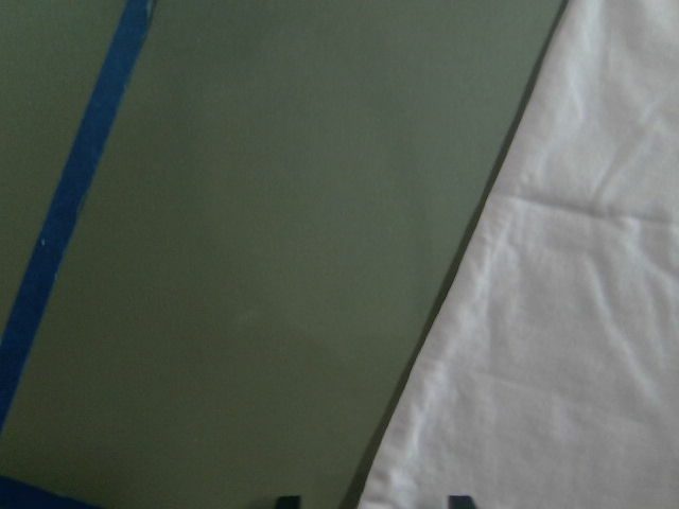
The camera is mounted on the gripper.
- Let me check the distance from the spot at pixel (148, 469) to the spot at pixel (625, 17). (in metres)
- 0.223 metres
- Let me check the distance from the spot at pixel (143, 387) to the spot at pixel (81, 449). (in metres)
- 0.028 metres
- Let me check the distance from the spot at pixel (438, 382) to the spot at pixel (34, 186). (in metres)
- 0.149 metres
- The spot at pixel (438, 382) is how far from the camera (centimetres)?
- 16.4 centimetres
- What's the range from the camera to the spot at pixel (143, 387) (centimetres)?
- 16.1 centimetres
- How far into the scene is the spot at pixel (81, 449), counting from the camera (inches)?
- 6.3 inches
